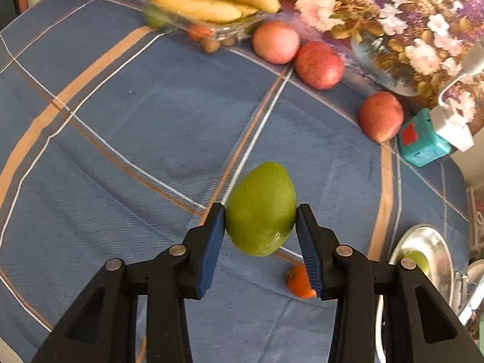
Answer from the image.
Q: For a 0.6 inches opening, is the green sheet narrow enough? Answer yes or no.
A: can't see any green sheet
